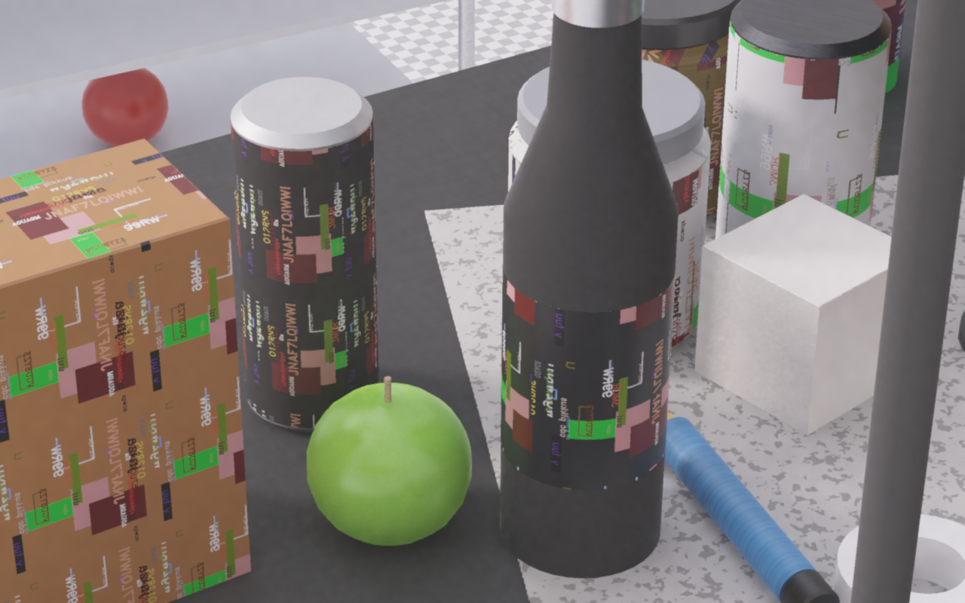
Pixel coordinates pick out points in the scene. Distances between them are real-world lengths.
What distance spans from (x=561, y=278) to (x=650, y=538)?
125 mm

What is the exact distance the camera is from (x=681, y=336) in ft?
3.278

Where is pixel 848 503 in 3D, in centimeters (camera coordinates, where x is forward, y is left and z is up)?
(91.9, -13.9, -7.7)

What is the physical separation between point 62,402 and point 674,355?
29.7cm

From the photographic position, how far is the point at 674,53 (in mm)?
1040

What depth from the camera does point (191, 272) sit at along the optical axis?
2.641ft

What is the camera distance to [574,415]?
0.842m

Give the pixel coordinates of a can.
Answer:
(305,246)

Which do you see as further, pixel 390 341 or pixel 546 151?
pixel 390 341

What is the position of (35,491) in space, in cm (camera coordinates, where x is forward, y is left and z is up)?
(81.2, 15.0, -6.3)

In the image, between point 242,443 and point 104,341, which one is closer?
point 104,341

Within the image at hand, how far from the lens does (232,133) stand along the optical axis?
90.2 centimetres

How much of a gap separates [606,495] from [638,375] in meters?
0.050

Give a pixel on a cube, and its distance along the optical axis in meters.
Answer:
(794, 312), 0.935 meters

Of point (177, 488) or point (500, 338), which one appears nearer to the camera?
point (177, 488)

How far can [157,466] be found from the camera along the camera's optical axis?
83.6cm

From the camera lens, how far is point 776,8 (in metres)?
1.000

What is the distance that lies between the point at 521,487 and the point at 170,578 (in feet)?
0.424

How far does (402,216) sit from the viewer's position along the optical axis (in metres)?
1.099
